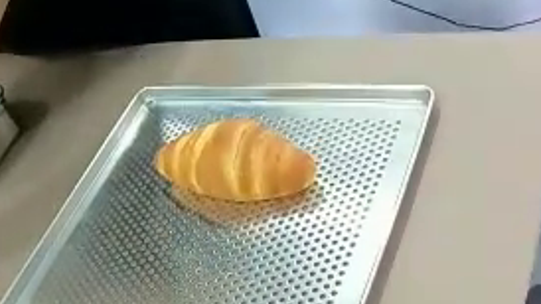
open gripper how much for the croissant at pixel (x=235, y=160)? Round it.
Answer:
0.06 metres
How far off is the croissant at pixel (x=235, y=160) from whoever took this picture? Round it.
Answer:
0.54 metres
